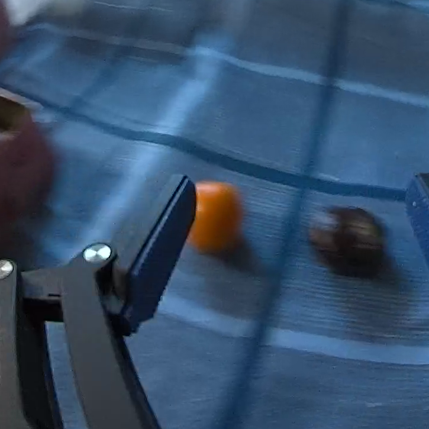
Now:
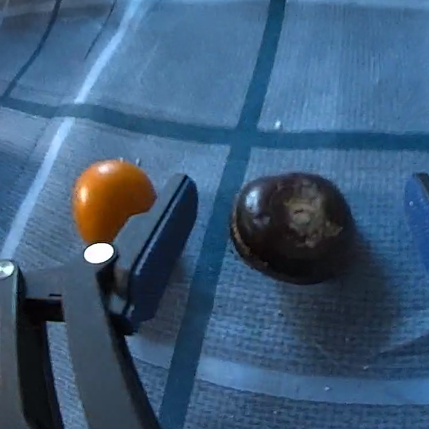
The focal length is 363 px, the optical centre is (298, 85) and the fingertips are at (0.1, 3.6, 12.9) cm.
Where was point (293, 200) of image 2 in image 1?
[356, 221]
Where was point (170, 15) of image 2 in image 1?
[242, 78]
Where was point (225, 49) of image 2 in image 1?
[288, 114]
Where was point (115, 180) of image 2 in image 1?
[224, 200]
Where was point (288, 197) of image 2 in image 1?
[351, 219]
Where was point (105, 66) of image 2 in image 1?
[187, 108]
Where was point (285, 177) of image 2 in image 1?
[346, 207]
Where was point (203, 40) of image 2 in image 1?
[270, 104]
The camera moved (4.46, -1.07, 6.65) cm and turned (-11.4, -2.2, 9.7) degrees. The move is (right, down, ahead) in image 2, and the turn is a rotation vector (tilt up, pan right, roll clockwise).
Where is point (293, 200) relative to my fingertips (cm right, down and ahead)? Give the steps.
In image 1: (356, 221)
Lens distortion: too large to triangulate
Depth ≈ 11.3 cm
Right of the camera = (x - centre x) × depth / focal length = (293 - 298) × 11.3 / 363 = -0.2 cm
Down from the camera = (y - centre y) × depth / focal length = (200 - 85) × 11.3 / 363 = 3.6 cm
From the fingertips = (right, down, depth) - fingertips = (-0.2, 3.6, 11.3) - (0.1, 3.6, 12.9) = (-0.3, 0.0, -1.6) cm
Would closing now pinch that exact spot? yes
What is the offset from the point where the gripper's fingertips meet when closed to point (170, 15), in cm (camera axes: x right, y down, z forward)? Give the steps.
In image 1: (242, 78)
Lens distortion: too large to triangulate
Depth ≈ 23.1 cm
Right of the camera ≈ -8.6 cm
Down from the camera ≈ -4.8 cm
From the fingertips = (right, down, depth) - fingertips = (-8.6, -4.8, 23.1) - (0.1, 3.6, 12.9) = (-8.7, -8.4, 10.2) cm
Would closing now pinch that exact spot? no
